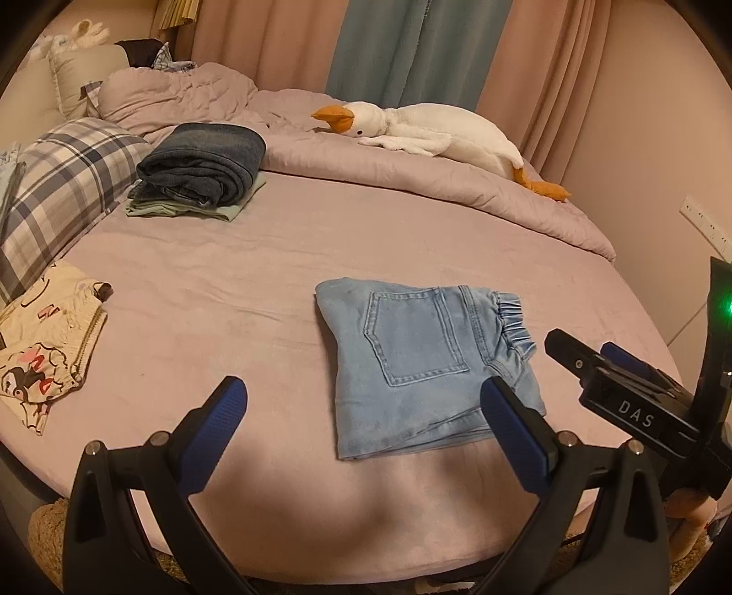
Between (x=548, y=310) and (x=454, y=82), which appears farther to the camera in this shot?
(x=454, y=82)

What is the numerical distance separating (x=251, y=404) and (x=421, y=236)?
0.407 meters

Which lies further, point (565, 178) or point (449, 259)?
point (565, 178)

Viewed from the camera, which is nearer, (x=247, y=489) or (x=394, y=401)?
(x=247, y=489)

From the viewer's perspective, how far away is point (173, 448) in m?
0.060

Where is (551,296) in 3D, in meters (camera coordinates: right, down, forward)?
(0.369, -0.005, 0.472)

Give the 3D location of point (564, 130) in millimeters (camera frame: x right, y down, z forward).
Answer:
(1216, -1035, 1165)

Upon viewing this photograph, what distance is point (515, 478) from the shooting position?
8.27 inches

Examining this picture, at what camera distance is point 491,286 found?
1.459ft

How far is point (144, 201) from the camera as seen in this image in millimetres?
373

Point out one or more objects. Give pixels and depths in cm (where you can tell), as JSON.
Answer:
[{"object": "cream printed garment", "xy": [41, 348]}, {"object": "green garment", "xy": [228, 212], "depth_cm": 41.8}, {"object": "plaid pillow", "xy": [58, 183]}, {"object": "pink bed sheet", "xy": [256, 275], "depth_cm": 34.2}, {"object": "plush goose", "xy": [425, 133], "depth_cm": 73.3}]

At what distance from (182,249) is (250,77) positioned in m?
1.268

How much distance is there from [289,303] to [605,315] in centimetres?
67.2

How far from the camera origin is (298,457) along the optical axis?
0.659 feet

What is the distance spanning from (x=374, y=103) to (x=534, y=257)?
1129 millimetres

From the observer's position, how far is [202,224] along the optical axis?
15.57 inches

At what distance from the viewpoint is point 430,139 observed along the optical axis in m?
0.723

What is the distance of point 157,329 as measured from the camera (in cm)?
24.7
